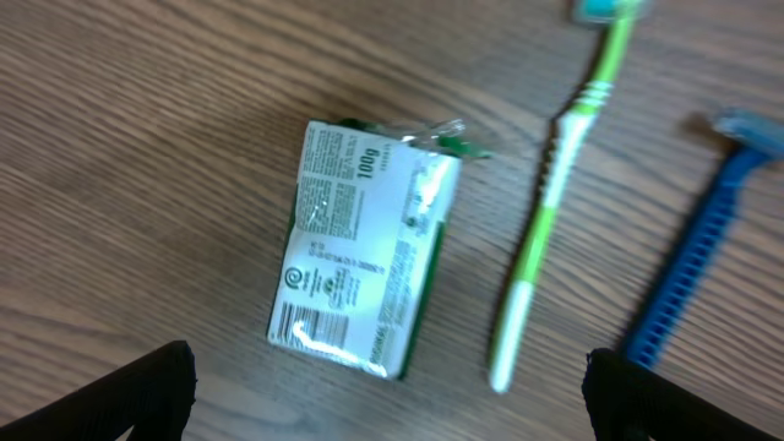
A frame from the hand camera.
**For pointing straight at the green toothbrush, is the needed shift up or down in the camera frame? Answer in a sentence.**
To face the green toothbrush head-on, the arm should shift in its camera frame up.

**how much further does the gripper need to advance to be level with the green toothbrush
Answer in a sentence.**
Ignoring sideways offset, the green toothbrush is ahead of the fingertips along the approach axis by 3.4 inches.

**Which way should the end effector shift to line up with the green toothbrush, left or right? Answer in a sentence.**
To reach the green toothbrush, the hand has to go right.

